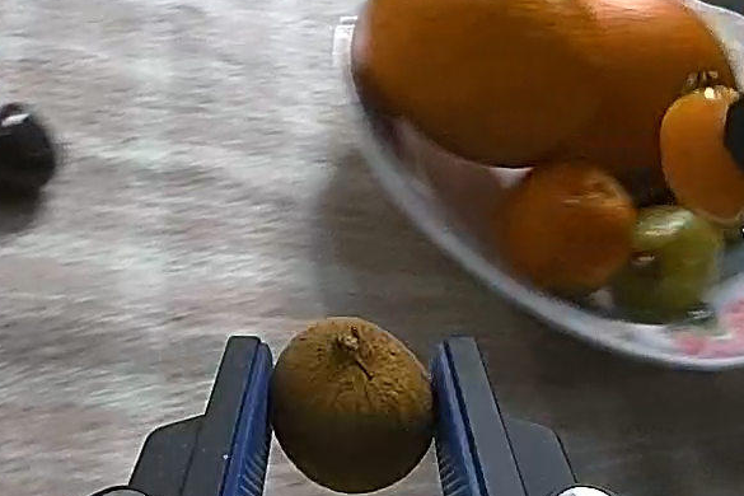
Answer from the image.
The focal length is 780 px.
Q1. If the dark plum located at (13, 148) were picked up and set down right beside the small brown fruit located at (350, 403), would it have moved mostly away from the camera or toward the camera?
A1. toward the camera

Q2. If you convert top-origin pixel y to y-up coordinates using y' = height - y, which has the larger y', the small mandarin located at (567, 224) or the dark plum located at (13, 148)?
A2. the dark plum

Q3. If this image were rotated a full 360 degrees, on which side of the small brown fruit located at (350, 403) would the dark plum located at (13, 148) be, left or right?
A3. left

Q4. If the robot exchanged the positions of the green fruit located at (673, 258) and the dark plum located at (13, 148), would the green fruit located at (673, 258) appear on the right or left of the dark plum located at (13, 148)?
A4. left

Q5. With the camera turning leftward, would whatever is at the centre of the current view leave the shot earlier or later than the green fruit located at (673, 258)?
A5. later

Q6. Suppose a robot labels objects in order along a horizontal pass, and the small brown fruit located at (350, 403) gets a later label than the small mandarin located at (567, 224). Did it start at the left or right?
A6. right

